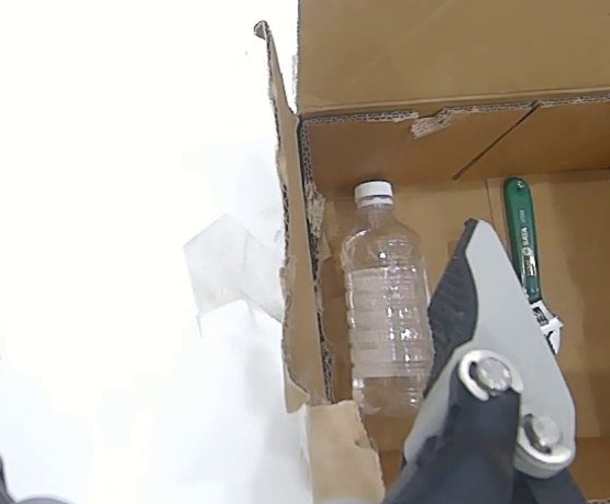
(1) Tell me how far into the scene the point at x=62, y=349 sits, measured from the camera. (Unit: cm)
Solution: about 44.3 centimeters
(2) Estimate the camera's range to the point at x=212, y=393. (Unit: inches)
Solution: about 17.8 inches
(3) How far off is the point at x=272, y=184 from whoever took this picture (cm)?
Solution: about 48.7 centimeters
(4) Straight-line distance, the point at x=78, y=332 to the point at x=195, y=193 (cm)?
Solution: about 16.4 centimeters
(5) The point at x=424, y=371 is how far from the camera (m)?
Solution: about 0.421 meters
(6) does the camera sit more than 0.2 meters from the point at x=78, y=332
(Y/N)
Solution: Y
